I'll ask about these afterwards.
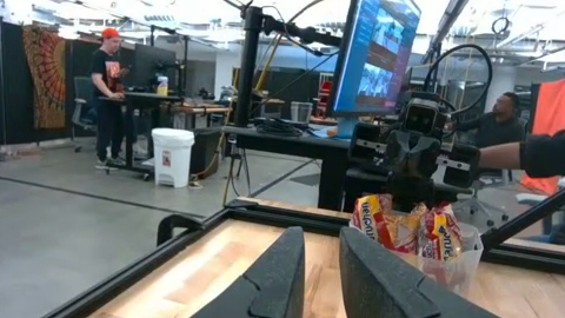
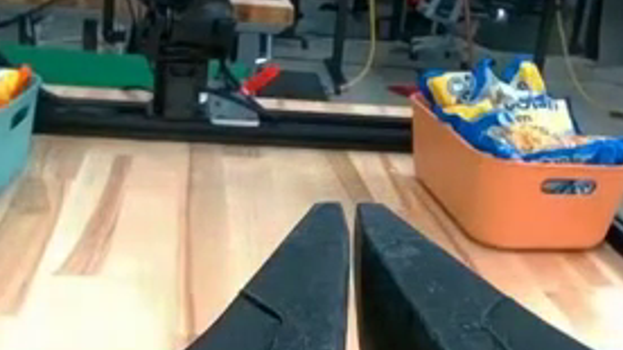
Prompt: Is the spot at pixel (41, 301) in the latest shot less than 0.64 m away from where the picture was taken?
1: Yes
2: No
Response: 1

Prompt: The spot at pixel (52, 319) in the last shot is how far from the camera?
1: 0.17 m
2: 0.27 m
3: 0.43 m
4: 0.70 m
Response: 3

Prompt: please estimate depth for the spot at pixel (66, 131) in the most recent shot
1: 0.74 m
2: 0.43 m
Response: 1

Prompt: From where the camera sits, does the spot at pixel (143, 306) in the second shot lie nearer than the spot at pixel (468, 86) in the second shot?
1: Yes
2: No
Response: 1

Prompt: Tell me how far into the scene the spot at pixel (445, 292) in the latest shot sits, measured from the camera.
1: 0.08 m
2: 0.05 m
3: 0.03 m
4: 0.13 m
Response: 1

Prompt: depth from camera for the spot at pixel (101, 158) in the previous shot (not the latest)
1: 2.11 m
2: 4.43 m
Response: 2

